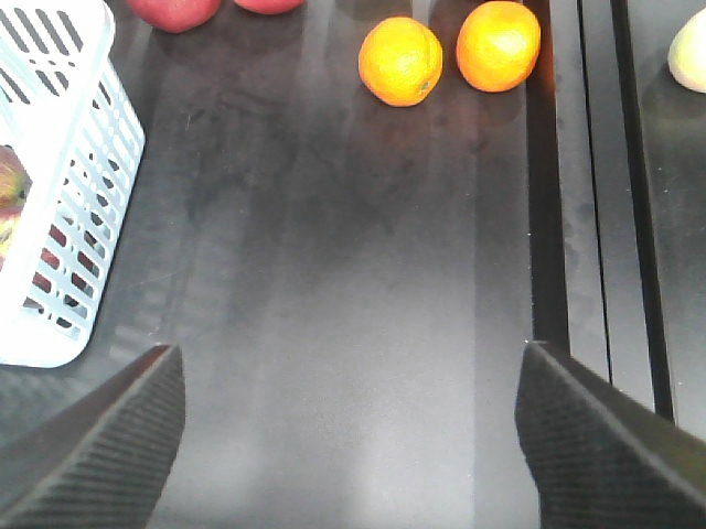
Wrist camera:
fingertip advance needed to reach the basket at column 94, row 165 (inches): 11.5
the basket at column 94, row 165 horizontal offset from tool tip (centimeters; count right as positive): -18.0
